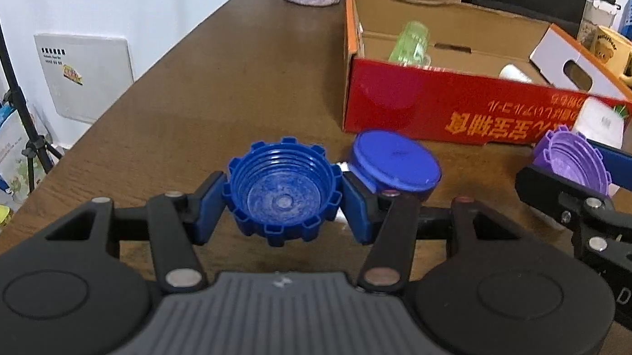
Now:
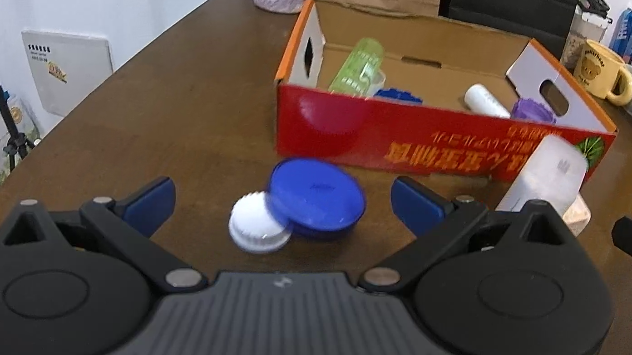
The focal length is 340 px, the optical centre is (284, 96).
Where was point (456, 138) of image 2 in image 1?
[508, 107]
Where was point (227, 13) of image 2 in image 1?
[259, 6]
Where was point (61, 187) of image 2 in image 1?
[120, 174]
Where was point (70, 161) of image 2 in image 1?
[126, 148]
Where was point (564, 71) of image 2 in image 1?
[584, 51]
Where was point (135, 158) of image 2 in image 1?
[200, 141]
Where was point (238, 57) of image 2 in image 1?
[281, 45]
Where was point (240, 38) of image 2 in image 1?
[278, 28]
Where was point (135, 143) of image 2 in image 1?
[196, 127]
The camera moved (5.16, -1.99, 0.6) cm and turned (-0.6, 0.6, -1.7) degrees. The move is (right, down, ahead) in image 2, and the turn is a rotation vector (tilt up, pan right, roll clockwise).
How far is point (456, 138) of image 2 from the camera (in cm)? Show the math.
Match in image 1: (508, 107)
Lens distortion: too large to triangulate
Estimated depth ~ 23.0 cm
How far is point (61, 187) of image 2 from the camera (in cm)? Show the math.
Match in image 1: (120, 174)
Lens distortion: too large to triangulate
Estimated depth ~ 22.1 cm
